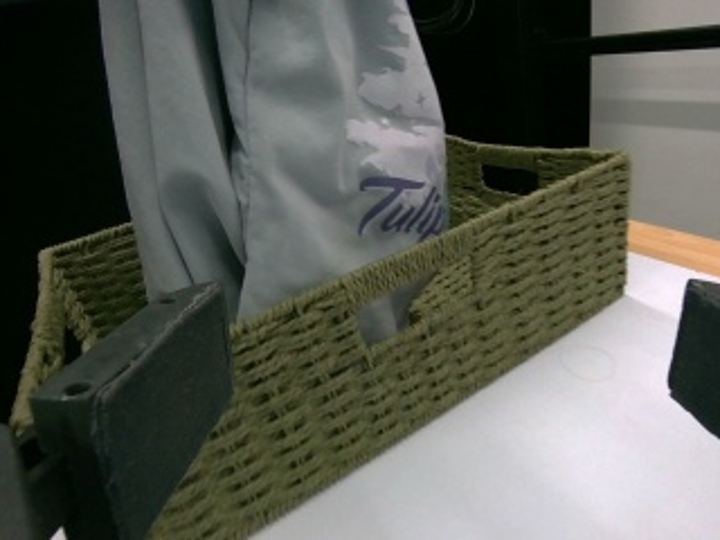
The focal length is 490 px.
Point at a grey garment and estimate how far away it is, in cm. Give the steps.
Location: (275, 208)
Edges: (124, 164), (442, 129)
Span in the image = √((442 − 124)² + (164 − 129)²) = 320 px
Physical span ≈ 16.9 cm
Depth = focal length × physical span / span in the image = 490 × 16.9 / 320 = 25.9 cm
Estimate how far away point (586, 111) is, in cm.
139.1
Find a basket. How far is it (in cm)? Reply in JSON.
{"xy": [338, 394], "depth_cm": 26.9}
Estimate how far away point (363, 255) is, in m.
0.27
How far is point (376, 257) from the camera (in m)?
0.27
